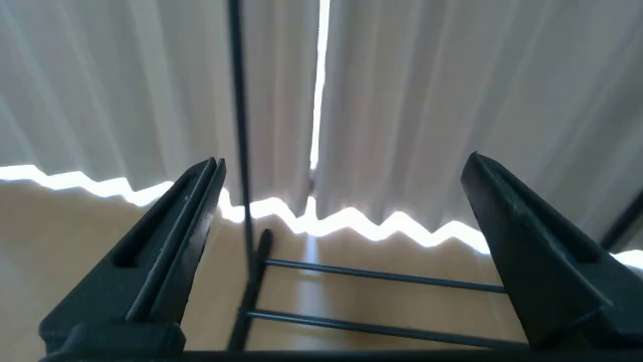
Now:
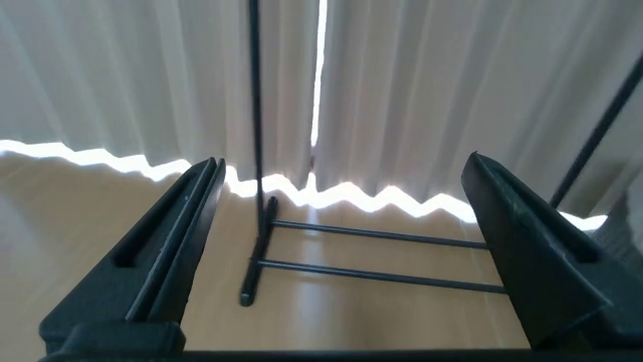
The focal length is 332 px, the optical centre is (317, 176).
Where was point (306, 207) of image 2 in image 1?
[305, 237]
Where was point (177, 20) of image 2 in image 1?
[155, 33]
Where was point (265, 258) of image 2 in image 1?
[256, 308]
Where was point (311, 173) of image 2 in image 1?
[311, 197]
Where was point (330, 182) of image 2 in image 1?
[331, 208]
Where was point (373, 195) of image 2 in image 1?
[379, 222]
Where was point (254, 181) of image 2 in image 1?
[242, 208]
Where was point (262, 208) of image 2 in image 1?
[252, 246]
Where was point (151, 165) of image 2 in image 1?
[134, 189]
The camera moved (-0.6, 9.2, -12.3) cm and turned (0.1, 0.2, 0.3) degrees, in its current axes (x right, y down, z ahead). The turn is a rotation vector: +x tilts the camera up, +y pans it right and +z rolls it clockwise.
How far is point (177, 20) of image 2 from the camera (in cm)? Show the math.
In image 1: (155, 33)
Lens distortion: small
Corrected for the turn = (155, 33) rotated by (-0.1, -0.2, -0.3) degrees = (153, 34)
Disparity in x = 153 - 177 = -24 px
Pixels from centre = 153 - 317 = -164 px
Depth = (focal length * move right - pixels from centre * move ahead) / disparity = (332 * (-0.6) - (-164) * (-12.3)) / (-24) = (-199.2 - 2017.2) / (-24) = -2216.4 / (-24) = 92.4 cm
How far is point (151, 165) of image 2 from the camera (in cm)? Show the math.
In image 1: (134, 189)
Lens distortion: small
Corrected for the turn = (134, 189) rotated by (-0.1, -0.2, -0.3) degrees = (133, 191)
Disparity in y = 191 - 165 = 26 px
Pixels from centre = 191 - 176 = 15 px
Depth = (focal length * move down - pixels from centre * move ahead) / disparity = (332 * 9.2 - 15 * (-12.3)) / 26 = (3054.4 - (-184.5)) / 26 = 3238.9 / 26 = 124.6 cm
